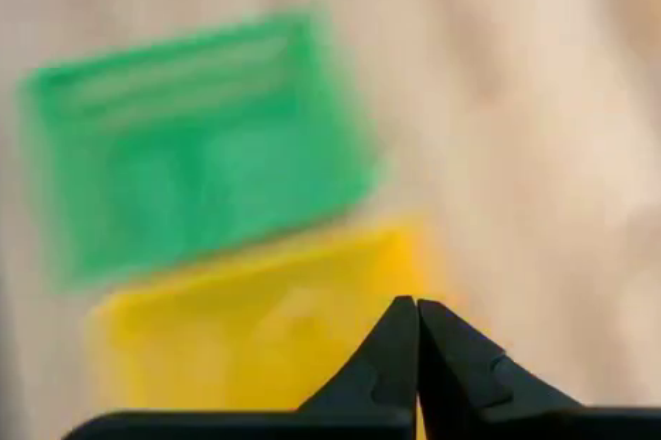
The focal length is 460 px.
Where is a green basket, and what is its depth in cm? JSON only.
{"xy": [200, 153], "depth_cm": 27.9}
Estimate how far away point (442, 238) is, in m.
0.288
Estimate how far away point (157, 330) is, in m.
0.251
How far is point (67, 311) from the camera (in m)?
0.247
